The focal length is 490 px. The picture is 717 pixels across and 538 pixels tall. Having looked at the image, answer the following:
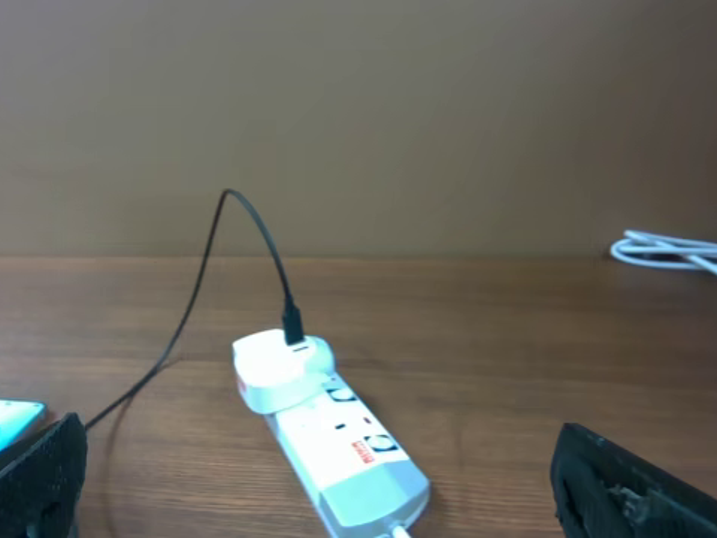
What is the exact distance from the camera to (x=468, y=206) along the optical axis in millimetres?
620

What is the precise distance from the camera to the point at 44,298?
54.0 centimetres

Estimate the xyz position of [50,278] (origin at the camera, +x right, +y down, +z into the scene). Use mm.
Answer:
(-393, 12, 585)

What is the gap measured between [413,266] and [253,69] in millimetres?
301

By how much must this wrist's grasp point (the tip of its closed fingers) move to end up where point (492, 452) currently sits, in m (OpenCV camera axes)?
(0.099, 0.092, 0.248)

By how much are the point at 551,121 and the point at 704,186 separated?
0.20m

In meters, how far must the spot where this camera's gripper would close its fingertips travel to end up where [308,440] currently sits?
0.24

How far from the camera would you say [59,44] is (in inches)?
20.88

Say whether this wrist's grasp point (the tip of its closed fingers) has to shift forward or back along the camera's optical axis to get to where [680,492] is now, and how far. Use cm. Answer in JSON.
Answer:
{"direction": "back", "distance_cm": 2.5}

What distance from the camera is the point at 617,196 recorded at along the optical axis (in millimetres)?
612

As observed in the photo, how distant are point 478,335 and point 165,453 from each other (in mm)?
295

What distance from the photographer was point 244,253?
64.7cm

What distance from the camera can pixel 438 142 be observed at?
58.3 centimetres

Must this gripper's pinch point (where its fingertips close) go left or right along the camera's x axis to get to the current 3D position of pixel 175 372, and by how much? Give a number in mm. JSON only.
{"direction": "left", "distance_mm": 154}

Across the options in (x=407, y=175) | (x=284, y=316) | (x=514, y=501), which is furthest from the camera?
(x=407, y=175)

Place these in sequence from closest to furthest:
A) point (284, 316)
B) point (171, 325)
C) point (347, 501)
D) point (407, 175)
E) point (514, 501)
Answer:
point (347, 501) → point (514, 501) → point (284, 316) → point (171, 325) → point (407, 175)

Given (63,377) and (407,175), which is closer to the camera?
(63,377)

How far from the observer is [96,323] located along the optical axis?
489mm

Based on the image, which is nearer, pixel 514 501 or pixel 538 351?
pixel 514 501

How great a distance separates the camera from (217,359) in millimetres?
436

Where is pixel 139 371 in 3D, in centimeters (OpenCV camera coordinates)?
(-19.6, 9.2, 41.9)

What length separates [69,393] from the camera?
388 mm

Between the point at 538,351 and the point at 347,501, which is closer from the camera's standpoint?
the point at 347,501

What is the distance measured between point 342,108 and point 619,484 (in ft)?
1.77

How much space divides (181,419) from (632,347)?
0.40 meters

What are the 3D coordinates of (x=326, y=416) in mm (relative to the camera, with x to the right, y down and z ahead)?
(-23, 102, 335)

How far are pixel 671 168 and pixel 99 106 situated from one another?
687mm
